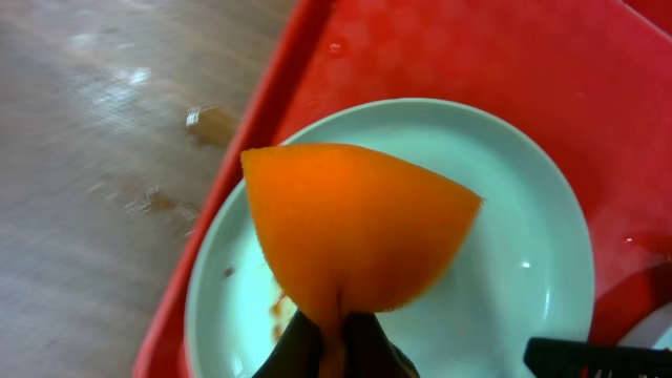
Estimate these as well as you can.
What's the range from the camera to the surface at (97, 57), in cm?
13.7 centimeters.
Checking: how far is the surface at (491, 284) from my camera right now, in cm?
17.6 centimeters.
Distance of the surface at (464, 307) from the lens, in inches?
6.9 inches.
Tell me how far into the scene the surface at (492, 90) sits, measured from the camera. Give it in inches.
6.6 inches.
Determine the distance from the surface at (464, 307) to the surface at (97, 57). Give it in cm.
20.3 centimeters.
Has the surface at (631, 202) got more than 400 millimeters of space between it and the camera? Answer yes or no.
No.
